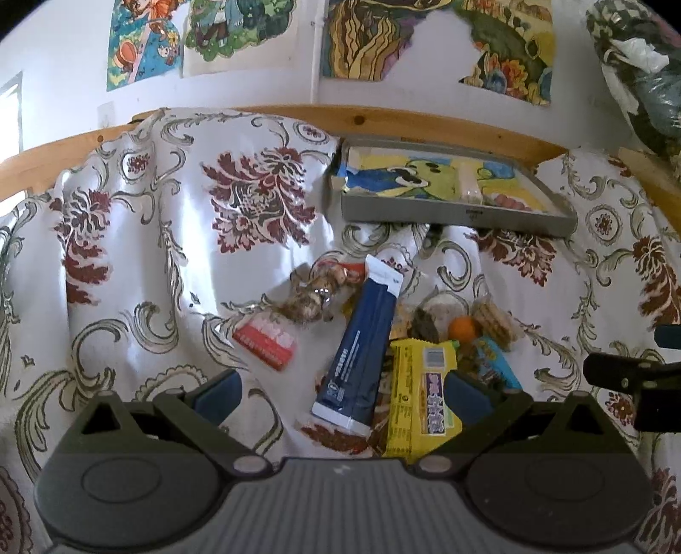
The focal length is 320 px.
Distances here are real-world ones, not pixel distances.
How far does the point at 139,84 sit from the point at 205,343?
717 millimetres

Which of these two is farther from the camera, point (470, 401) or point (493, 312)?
point (493, 312)

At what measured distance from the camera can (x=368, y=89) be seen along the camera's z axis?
537 millimetres

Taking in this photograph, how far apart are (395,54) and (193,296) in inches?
23.35

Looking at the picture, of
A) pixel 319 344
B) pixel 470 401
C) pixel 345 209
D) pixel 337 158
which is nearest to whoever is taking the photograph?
pixel 470 401

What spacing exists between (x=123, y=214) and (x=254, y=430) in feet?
0.896

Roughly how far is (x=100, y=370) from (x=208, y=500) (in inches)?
7.32

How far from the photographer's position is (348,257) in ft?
1.199

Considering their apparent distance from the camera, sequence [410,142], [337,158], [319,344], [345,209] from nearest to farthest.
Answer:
[319,344], [345,209], [337,158], [410,142]

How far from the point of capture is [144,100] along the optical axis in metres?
0.523

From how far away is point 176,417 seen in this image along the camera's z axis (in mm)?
73

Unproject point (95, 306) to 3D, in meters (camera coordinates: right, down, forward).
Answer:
(-0.201, 0.008, 0.197)

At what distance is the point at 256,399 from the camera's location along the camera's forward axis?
17.9cm

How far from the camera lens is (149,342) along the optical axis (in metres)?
0.215

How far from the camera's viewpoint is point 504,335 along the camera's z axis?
248 mm

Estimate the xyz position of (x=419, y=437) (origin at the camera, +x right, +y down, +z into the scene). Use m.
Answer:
(0.048, 0.090, 0.183)

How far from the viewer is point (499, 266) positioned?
0.337 meters

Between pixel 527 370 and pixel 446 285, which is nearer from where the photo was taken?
pixel 527 370

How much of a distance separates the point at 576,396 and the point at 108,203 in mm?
404

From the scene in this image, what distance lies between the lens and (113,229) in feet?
0.840

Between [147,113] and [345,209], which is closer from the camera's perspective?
[345,209]

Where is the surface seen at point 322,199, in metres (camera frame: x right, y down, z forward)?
(-0.027, -0.124, 0.393)

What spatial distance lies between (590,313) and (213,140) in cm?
53.1
